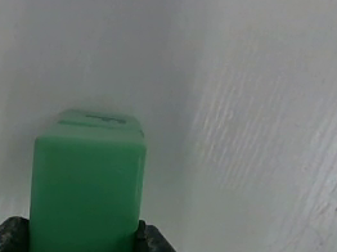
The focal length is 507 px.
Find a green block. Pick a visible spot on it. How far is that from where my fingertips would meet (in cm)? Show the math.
Where the fingertips would meet: at (81, 235), depth ~ 14.9 cm
Green block: at (85, 232), depth ~ 13.8 cm
Ahead = object depth - fingertip depth = 13.8 - 14.9 = -1.1 cm
Right of the fingertips ~ 0.2 cm
Down from the fingertips ~ -0.2 cm
Total distance = sqrt(ahead**2 + right**2 + down**2) = sqrt((-1.1)**2 + 0.2**2 + (-0.2)**2) = 1.1 cm
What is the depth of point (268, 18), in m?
0.19
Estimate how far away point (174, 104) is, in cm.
19.5
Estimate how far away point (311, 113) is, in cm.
19.6
